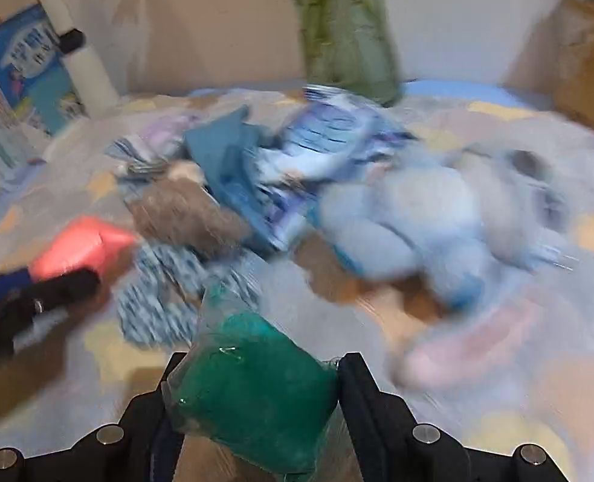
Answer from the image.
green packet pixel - column 258, row 394
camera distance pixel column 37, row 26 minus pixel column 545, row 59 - 7 cm
